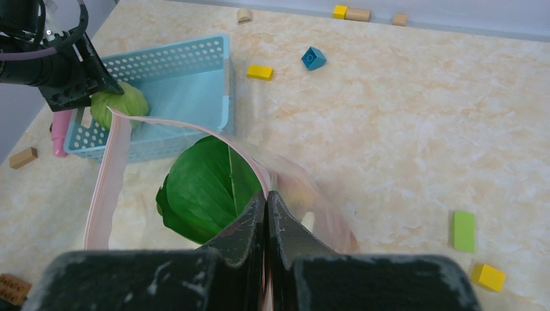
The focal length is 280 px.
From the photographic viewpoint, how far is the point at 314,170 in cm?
47.6

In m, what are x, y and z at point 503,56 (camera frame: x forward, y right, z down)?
(0.504, 0.415, -0.185)

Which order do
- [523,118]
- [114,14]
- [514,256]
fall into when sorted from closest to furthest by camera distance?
[514,256] < [523,118] < [114,14]

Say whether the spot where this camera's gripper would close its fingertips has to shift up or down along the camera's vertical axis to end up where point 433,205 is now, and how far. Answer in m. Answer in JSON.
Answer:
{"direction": "down", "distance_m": 0.052}

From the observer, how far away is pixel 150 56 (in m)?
0.552

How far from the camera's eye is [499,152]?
0.438 m

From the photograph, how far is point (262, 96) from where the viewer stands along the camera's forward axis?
55.4cm

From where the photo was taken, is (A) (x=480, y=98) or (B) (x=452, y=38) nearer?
(A) (x=480, y=98)

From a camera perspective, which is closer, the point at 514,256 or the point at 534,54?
the point at 514,256

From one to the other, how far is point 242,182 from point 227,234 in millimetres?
141

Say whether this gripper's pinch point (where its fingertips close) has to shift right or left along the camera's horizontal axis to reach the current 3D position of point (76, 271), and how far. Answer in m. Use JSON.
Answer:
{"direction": "left", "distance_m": 0.019}

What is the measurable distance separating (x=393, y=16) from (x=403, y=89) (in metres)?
0.191

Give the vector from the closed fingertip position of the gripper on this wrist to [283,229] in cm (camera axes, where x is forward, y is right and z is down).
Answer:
(-5.6, 0.7, 0.3)

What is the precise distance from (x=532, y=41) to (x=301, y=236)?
668mm

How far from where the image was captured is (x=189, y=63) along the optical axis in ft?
1.889

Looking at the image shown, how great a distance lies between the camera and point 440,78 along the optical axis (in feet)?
1.661

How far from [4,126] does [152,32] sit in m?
0.396

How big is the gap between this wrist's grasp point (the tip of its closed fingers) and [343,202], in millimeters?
323

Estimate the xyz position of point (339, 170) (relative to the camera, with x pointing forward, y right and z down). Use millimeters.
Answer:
(469, 107, 22)

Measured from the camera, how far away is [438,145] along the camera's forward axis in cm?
45.9

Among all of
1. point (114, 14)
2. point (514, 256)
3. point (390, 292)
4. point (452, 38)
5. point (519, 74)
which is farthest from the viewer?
point (114, 14)

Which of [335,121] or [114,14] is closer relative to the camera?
[335,121]

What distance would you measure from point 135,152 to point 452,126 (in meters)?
0.548

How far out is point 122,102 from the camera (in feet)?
1.662

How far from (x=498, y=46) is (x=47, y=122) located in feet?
3.096

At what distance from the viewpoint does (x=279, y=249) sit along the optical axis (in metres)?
0.076

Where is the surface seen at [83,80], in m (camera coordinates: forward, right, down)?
(0.421, -0.291, -0.118)
